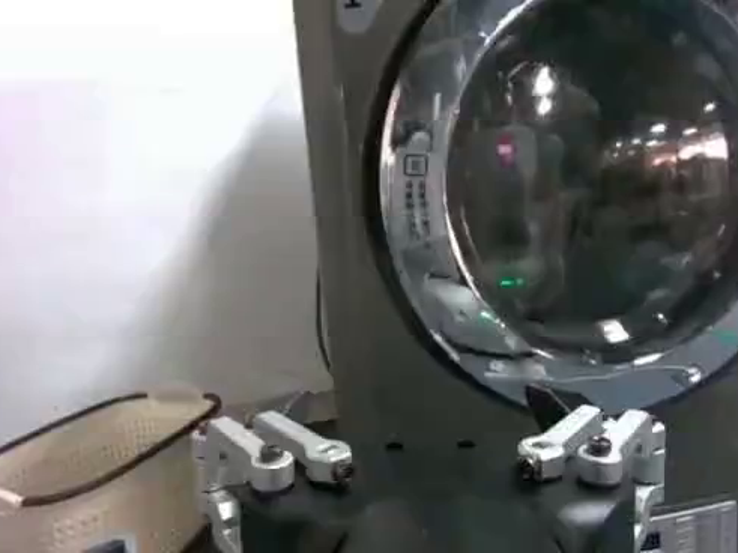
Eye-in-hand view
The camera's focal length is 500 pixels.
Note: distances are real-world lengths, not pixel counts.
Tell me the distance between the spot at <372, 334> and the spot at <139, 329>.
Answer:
42.3 inches
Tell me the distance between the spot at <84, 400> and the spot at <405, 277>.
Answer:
50.8 inches
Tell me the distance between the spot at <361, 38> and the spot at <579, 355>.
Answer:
16.4 inches
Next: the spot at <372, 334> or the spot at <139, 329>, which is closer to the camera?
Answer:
the spot at <372, 334>
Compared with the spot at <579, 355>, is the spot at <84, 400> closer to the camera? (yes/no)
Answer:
no
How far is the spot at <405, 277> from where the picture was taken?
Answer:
20.1 inches
